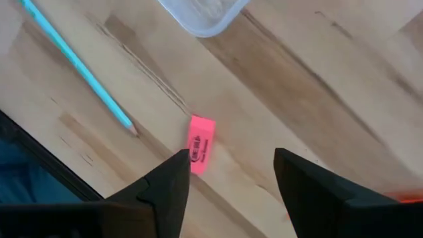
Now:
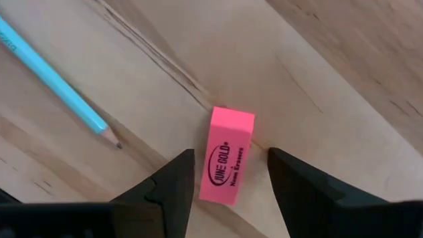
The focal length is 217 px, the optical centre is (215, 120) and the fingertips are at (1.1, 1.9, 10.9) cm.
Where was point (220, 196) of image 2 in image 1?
[195, 168]
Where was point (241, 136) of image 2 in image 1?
[207, 132]
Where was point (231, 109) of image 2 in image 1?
[202, 118]
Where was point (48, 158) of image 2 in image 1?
[93, 142]
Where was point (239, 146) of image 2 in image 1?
[206, 138]
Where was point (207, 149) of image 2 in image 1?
[188, 139]
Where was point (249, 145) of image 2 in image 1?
[211, 138]
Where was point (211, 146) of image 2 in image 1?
[190, 138]
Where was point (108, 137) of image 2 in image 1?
[131, 130]
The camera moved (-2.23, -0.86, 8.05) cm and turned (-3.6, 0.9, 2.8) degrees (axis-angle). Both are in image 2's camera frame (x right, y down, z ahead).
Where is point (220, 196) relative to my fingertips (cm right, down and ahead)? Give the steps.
Same point in image 1: (195, 168)
Lens distortion: small
Without the rotation = (195, 168) rotated by (3.6, -0.9, -2.8) degrees = (194, 155)
Parallax in y = 155 − 196 = -41 px
Pixels from centre = 155 − 120 = 35 px
Depth = (focal length × move down − pixels from centre × move ahead) / parallax = (217 × (-0.86) − 35 × 8.05) / (-41) = (-186.62 − 281.75) / (-41) = -468.37 / (-41) = 11.4 cm
Right of the camera = (x − centre x) × depth / focal length = (220 − 215) × 11.4 / 217 = 0.3 cm
Down from the camera = (y − centre y) × depth / focal length = (196 − 120) × 11.4 / 217 = 4.0 cm
Offset = (right, down, depth) − fingertips = (0.3, 4.0, 11.4) − (1.1, 1.9, 10.9) = (-0.8, 2.1, 0.5) cm
Between the fingers? no
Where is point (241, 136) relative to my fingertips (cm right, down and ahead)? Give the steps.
Same point in image 1: (207, 132)
Lens distortion: small
Without the rotation = (207, 132) rotated by (3.6, -0.9, -2.8) degrees = (204, 119)
Parallax in x = 204 − 241 = -37 px
Pixels from centre = 204 − 215 = -11 px
Depth = (focal length × move right − pixels from centre × move ahead) / parallax = (217 × (-2.23) − (-11) × 8.05) / (-37) = (-483.91 − (-88.55)) / (-37) = -395.36 / (-37) = 10.7 cm
Right of the camera = (x − centre x) × depth / focal length = (241 − 215) × 10.7 / 217 = 1.3 cm
Down from the camera = (y − centre y) × depth / focal length = (136 − 120) × 10.7 / 217 = 0.8 cm
Offset = (right, down, depth) − fingertips = (1.3, 0.8, 10.7) − (1.1, 1.9, 10.9) = (0.2, -1.1, -0.2) cm
Between the fingers? maybe
